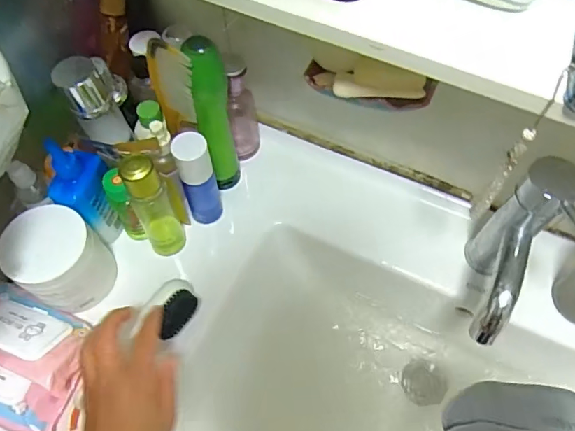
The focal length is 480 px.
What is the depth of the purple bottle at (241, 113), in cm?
61.4
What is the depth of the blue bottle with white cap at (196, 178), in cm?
56.5
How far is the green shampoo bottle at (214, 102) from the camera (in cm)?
55.8
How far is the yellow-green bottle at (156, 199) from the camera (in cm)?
54.0
